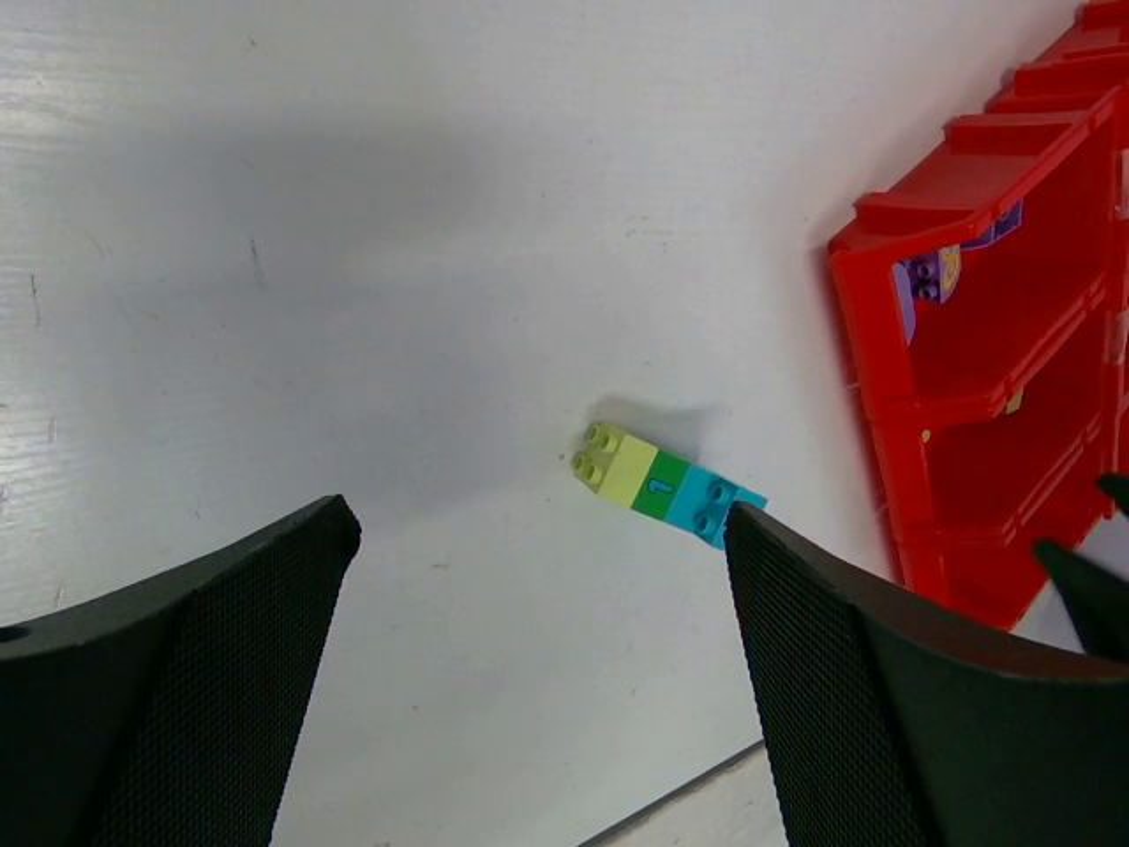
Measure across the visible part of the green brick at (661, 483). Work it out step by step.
Real span ≈ 3.1 cm
Opposite edges: (646, 515), (675, 456)
Span in pixels = √((675 − 646)² + (515 − 456)²) = 66 px
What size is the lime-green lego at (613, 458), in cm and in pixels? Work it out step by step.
Real span ≈ 3.2 cm
Opposite edges: (596, 493), (627, 432)
Span in pixels = √((627 − 596)² + (493 − 432)²) = 68 px
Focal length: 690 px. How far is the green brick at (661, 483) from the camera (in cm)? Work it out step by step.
Depth = focal length × real span ÷ span in pixels = 690 × 3.1 ÷ 66 = 32.4 cm
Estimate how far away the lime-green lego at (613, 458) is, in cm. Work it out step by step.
Depth = focal length × real span ÷ span in pixels = 690 × 3.2 ÷ 68 = 32.5 cm
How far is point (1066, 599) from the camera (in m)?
0.330
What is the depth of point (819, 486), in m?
0.465
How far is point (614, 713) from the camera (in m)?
0.422
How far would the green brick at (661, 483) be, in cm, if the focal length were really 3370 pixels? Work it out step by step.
Depth = focal length × real span ÷ span in pixels = 3370 × 3.1 ÷ 66 = 158.3 cm
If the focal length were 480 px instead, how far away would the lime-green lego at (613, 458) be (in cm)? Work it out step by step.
Depth = focal length × real span ÷ span in pixels = 480 × 3.2 ÷ 68 = 22.6 cm
